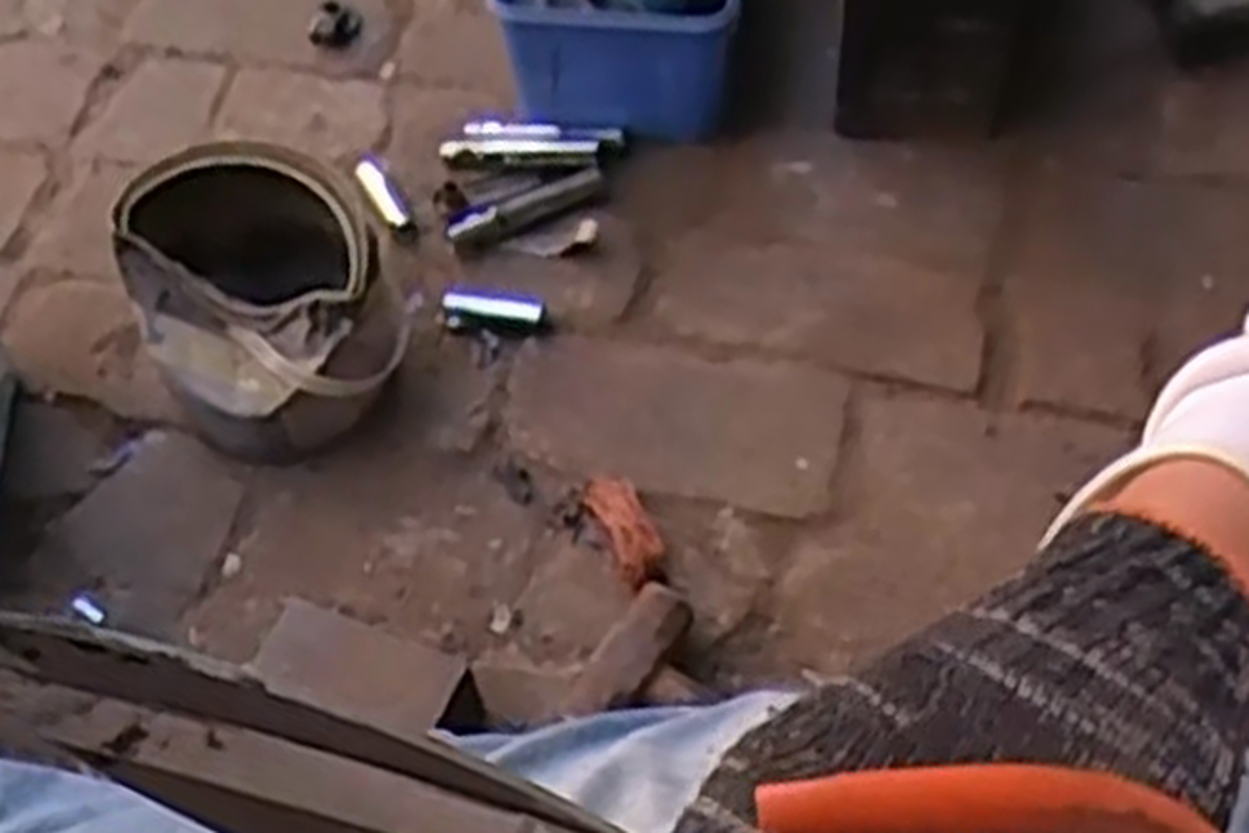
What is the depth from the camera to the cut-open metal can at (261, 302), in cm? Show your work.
Edges: (205, 143), (320, 452)
Real span parallel to the image plane ≈ 20.8 cm
Apparent span = √((320 − 205)² + (452 − 143)²) = 330 px
Focal length ≈ 1500 px
Depth = focal length × real span / apparent span = 1500 × 20.8 / 330 = 94.5 cm
